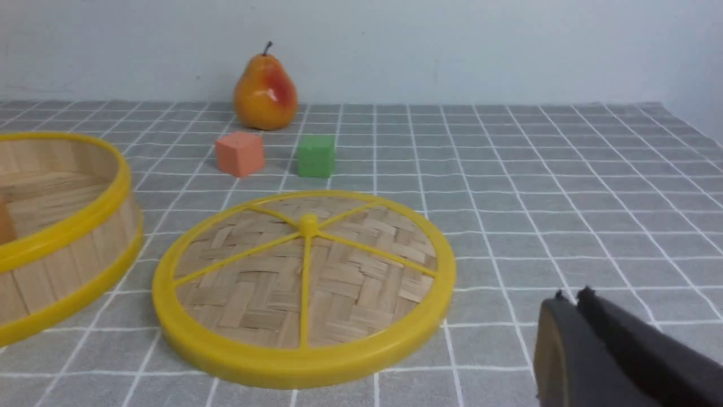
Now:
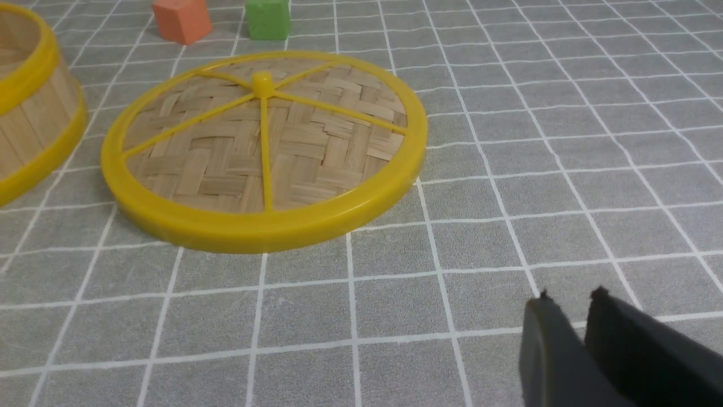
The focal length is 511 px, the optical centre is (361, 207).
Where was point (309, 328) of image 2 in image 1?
out of view
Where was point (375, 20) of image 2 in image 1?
[410, 164]
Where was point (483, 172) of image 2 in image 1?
[509, 318]
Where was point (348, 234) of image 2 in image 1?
[376, 374]
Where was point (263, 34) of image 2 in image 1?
[307, 172]
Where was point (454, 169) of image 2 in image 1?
[481, 314]
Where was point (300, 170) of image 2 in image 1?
[335, 308]
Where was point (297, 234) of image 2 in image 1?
[328, 373]
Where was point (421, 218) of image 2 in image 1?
[448, 362]
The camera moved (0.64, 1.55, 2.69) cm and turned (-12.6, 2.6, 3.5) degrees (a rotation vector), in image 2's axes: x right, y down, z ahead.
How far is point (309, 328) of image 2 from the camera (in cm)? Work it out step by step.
Match in image 1: out of view, so can't triangulate
Depth ≈ 26.1 cm
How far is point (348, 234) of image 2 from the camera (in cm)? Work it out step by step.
Match in image 1: (376, 374)
Lens distortion: small
Without the rotation = (376, 374) rotated by (12.6, -2.6, -3.5) degrees = (359, 256)
Shift in y = 256 − 234 = 22 px
Pixels from centre = 256 − 207 = 49 px
Depth = (focal length × move down − pixels from centre × move ahead) ÷ shift = (511 × 1.55 − 49 × 2.69) ÷ 22 = (792.05 − 131.81) ÷ 22 = 660.24 ÷ 22 = 30.0 cm
